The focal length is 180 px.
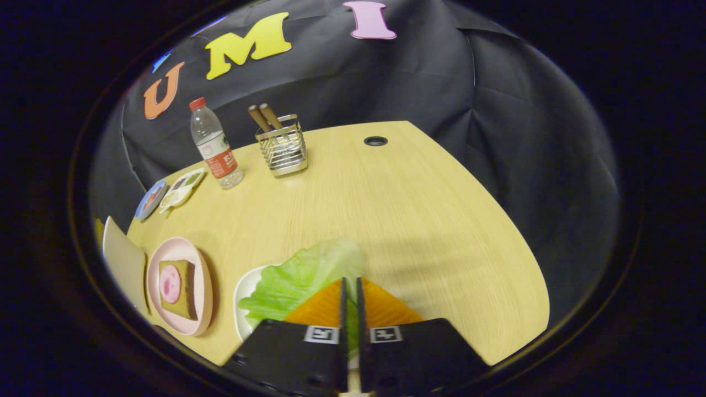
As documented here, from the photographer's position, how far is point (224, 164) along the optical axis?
274mm

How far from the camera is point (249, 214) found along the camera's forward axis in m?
0.253

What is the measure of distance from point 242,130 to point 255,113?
51.5 centimetres

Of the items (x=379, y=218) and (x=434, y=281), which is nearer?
(x=434, y=281)

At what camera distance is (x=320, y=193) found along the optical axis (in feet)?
0.916

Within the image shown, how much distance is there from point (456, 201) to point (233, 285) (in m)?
0.344

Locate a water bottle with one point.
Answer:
(215,144)

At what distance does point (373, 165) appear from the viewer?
1.074ft

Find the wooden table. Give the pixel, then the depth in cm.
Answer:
[397, 209], 24.1 cm

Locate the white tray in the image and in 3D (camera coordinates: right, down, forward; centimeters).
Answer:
(246, 292), at (-12.7, 11.7, 14.7)

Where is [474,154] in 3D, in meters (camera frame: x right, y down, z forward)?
(0.518, -0.248, 0.641)

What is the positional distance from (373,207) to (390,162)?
0.134 meters

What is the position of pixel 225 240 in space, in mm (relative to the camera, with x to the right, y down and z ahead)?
(-206, 66, 212)

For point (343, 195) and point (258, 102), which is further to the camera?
point (258, 102)

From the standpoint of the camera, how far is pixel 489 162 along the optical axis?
56.1 centimetres

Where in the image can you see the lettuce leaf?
(300, 278)

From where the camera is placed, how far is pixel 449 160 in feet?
1.079

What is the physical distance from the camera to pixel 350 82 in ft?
1.639

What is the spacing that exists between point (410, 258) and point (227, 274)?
0.772 ft

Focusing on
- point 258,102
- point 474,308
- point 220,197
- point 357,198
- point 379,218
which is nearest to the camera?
point 474,308

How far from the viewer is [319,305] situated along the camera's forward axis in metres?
0.093

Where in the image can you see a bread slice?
(182,302)
